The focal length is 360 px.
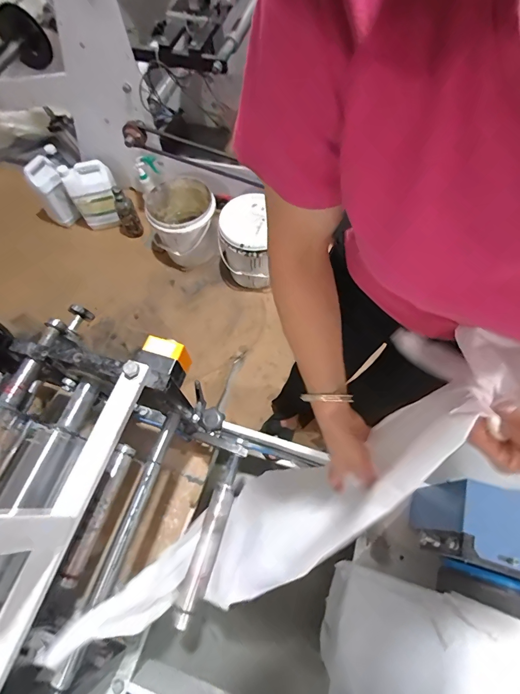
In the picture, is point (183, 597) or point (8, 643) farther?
point (183, 597)

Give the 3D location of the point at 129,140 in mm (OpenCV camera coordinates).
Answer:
(-473, -747, 1307)

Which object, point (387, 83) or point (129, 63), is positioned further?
point (129, 63)

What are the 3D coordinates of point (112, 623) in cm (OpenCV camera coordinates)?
(-24.6, 46.1, 60.0)

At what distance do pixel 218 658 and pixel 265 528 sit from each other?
63.1 cm

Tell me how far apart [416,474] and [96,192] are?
163.2cm

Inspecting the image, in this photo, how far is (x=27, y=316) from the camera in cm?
144.4

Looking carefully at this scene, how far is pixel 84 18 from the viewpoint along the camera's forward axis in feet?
3.559

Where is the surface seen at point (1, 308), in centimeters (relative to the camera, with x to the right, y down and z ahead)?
(-99.4, -14.8, 138.7)

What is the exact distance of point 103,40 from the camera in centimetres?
114.3

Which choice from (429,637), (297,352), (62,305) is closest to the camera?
(297,352)

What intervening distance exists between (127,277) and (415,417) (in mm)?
1510

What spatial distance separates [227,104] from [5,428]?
1.709 m

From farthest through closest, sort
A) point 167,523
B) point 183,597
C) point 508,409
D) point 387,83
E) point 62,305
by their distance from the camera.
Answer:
1. point 62,305
2. point 167,523
3. point 183,597
4. point 508,409
5. point 387,83

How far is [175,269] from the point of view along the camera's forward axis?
61.45 inches

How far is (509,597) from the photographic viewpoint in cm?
60.9

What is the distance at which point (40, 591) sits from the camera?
0.476m

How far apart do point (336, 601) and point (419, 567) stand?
0.681 feet

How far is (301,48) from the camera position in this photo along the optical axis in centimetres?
19.2

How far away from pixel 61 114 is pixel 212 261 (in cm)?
85.4

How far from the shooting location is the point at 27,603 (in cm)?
46.8

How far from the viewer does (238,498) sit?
2.761ft

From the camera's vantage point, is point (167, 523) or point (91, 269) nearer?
point (167, 523)
